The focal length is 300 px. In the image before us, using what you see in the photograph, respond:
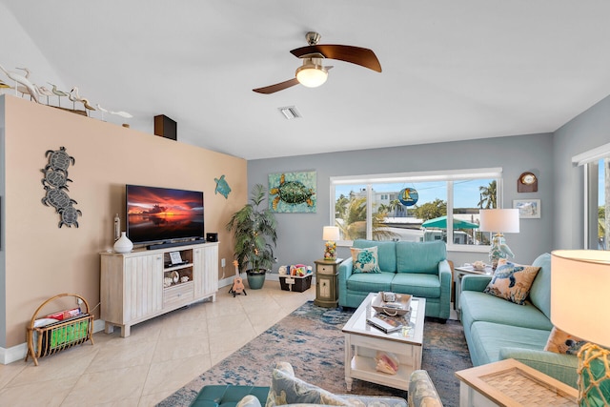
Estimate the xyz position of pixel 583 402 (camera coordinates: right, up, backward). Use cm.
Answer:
(99, -71, -105)

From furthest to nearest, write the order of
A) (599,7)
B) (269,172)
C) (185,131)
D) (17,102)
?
1. (269,172)
2. (185,131)
3. (17,102)
4. (599,7)

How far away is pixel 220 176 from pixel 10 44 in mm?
2901

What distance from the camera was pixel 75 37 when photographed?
3.05m

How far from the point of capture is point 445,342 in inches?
116

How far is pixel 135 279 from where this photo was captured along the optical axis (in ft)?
10.7

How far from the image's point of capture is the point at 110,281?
3.24m

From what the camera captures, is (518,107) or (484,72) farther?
(518,107)

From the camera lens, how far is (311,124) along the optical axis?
4254 millimetres

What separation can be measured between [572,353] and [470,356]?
1.20m

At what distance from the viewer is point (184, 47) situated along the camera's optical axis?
2.90 m

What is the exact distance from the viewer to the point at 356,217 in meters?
5.22

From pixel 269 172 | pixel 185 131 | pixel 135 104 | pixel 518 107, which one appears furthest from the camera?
pixel 269 172

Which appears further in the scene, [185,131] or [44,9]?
[185,131]

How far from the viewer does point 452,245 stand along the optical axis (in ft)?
14.8

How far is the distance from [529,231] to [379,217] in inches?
81.5

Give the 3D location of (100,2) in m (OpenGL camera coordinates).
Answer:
(-1.78, 1.76, -2.59)

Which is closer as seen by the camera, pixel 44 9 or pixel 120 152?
pixel 44 9

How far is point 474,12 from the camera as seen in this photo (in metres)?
2.15

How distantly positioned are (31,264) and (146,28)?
2466 millimetres

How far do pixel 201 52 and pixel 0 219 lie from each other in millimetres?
2368

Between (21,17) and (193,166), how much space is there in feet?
7.75

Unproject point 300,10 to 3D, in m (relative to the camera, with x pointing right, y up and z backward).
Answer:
(-0.03, 1.51, -2.32)
